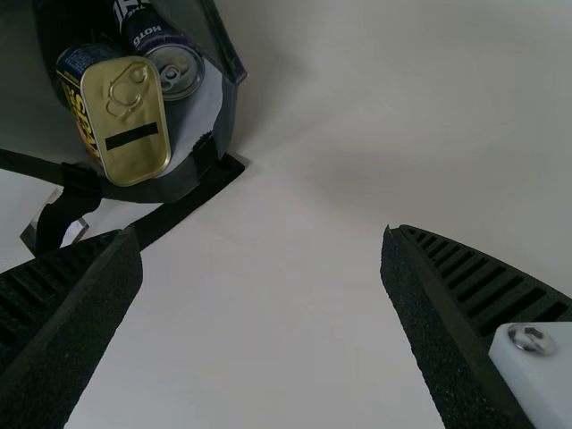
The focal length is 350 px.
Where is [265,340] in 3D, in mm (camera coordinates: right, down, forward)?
(-14, 85, 235)

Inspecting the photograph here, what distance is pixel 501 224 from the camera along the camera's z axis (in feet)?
0.678

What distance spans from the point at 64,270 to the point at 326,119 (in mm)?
214

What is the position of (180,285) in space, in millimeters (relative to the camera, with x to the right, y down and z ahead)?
(-81, 55, 268)

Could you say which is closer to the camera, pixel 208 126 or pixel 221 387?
pixel 221 387

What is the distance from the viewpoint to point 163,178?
0.300 meters

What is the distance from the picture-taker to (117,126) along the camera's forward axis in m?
0.257

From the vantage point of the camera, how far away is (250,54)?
0.305 m

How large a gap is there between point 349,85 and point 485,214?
0.436 feet

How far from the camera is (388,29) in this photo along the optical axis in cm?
26.7

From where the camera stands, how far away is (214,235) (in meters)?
0.270

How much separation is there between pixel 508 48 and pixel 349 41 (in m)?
0.110

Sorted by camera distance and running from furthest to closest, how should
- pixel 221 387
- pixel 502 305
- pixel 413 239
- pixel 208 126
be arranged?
pixel 208 126 > pixel 221 387 > pixel 413 239 > pixel 502 305

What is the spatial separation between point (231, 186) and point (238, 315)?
0.098 metres

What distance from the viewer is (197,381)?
9.57 inches

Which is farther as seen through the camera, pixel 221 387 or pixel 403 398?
pixel 221 387

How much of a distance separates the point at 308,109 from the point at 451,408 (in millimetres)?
235

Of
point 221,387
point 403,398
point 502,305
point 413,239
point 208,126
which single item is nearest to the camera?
point 502,305

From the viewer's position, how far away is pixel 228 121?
0.242 metres

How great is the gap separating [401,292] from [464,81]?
0.198 m

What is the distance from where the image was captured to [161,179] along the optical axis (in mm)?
299

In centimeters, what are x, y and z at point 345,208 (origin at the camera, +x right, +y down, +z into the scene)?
(4.0, -0.4, 24.1)

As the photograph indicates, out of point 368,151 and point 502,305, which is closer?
point 502,305
